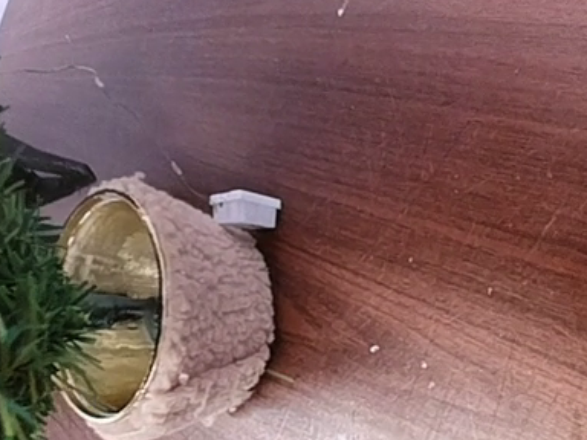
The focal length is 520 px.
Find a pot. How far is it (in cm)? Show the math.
Pixel: (213, 376)
Edge pixels: (168, 194), (168, 433)
Size in the image = 433 - 194 = 239 px
True size ≈ 9.4 cm
Distance = focal length * true size / size in the image = 520 * 9.4 / 239 = 20.5 cm
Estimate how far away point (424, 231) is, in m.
0.19
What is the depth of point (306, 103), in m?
0.23
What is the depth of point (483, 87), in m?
0.18
